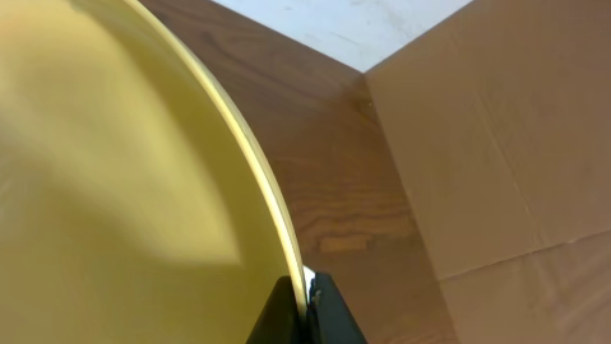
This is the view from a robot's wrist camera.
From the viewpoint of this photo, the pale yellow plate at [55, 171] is 11cm away.
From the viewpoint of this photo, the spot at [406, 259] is 60cm away.
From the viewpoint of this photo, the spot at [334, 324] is 7cm away.
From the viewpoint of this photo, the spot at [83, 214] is 12cm away.
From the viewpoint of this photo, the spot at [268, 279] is 10cm away.
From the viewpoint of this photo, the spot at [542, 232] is 55cm away.
